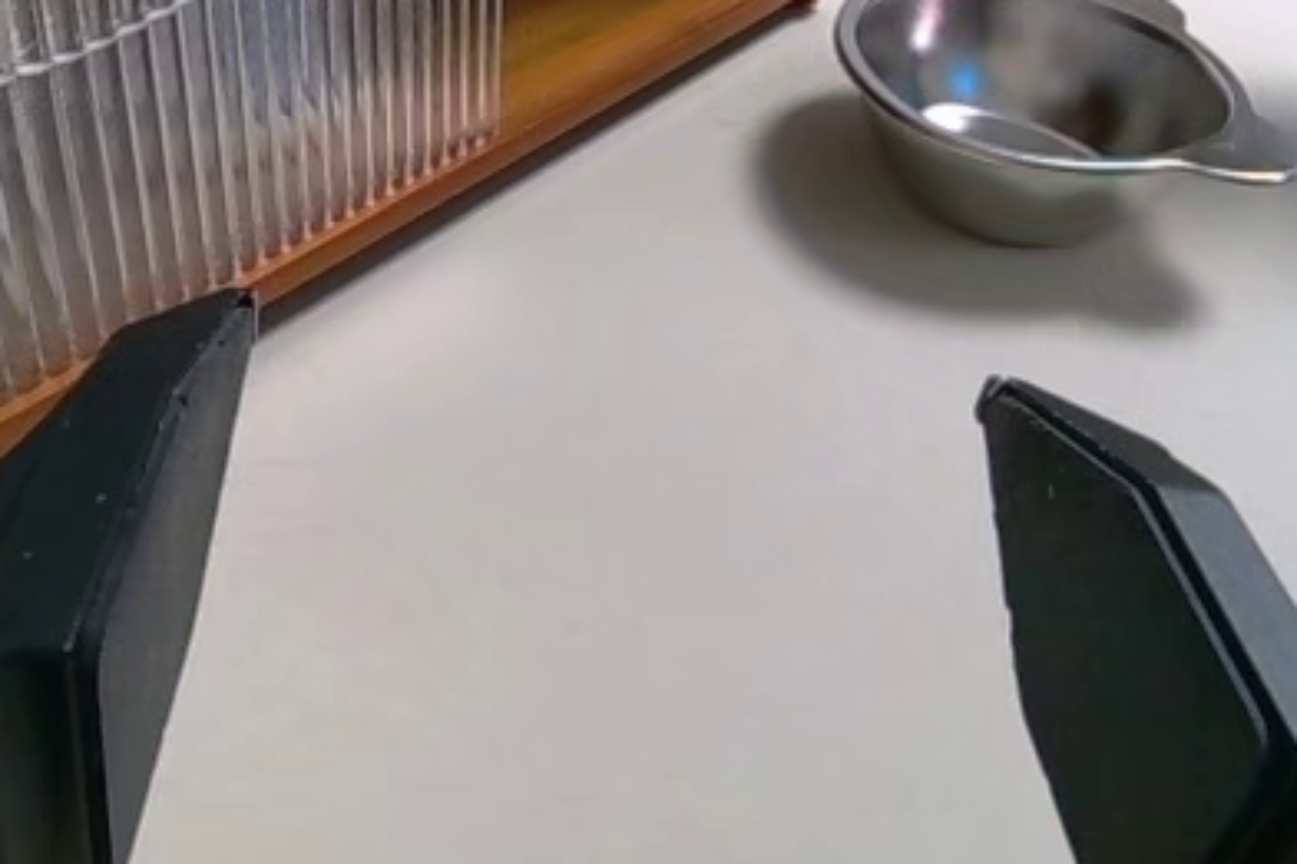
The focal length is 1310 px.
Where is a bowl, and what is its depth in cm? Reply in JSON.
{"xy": [1033, 107], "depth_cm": 42.9}
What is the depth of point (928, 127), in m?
0.359
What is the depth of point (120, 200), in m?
0.277
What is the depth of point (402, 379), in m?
0.313
